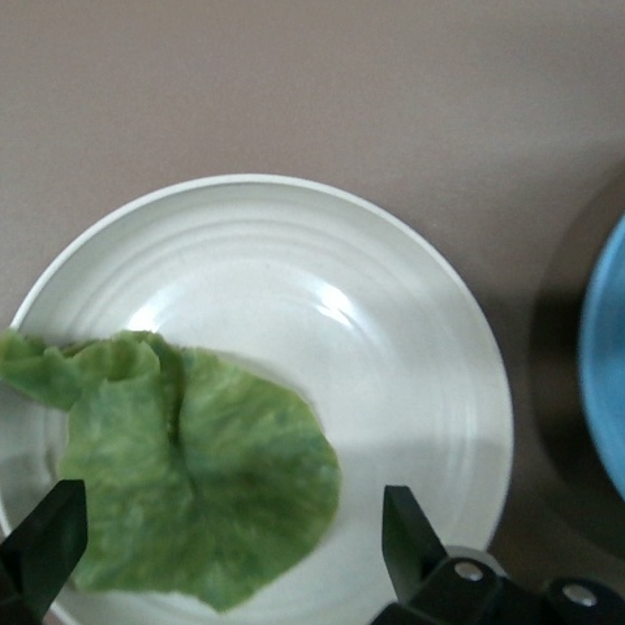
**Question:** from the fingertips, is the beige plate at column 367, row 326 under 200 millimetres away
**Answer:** Yes

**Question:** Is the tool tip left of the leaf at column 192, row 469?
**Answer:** No

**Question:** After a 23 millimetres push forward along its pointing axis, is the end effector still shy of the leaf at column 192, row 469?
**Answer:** Yes

